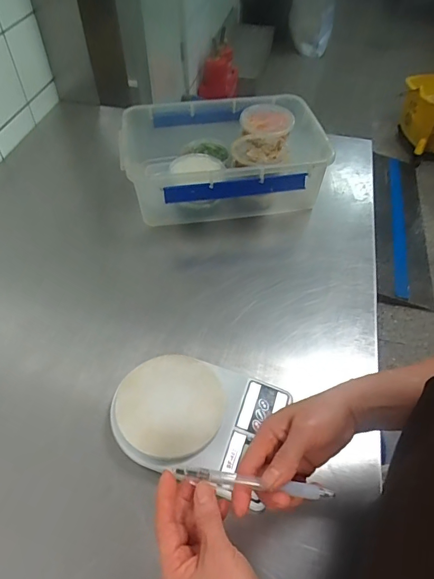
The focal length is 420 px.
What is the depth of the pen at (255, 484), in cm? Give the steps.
Opposite edges: (172, 473), (333, 494)
True size parallel to the image plane ≈ 14.4 cm
Size in the image = √((333 - 172)² + (494 - 473)²) = 162 px
Distance from the camera = focal length · true size / size in the image = 420 · 14.4 / 162 = 37.3 cm
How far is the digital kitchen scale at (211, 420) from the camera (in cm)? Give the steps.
Opposite edges: (111, 402), (291, 402)
True size parallel to the image plane ≈ 22.7 cm
Size in the image = 291 - 111 = 180 px
Distance from the camera = focal length · true size / size in the image = 420 · 22.7 / 180 = 53.0 cm
